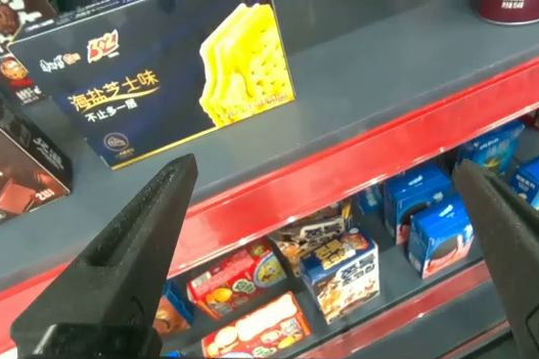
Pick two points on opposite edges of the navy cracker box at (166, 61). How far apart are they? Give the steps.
Real span ≈ 15.9 cm
Edges: (57, 104), (275, 19)
Span in pixels = √((275 − 57)² + (104 − 19)²) = 234 px
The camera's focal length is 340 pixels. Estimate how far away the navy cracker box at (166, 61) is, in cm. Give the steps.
Distance from the camera = focal length × real span ÷ span in pixels = 340 × 15.9 ÷ 234 = 23.1 cm
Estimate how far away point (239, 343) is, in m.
0.484
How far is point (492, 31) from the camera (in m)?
0.307
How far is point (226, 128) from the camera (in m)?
0.279
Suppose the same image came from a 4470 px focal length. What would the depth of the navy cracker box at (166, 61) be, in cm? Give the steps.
Distance from the camera = focal length × real span ÷ span in pixels = 4470 × 15.9 ÷ 234 = 303.7 cm
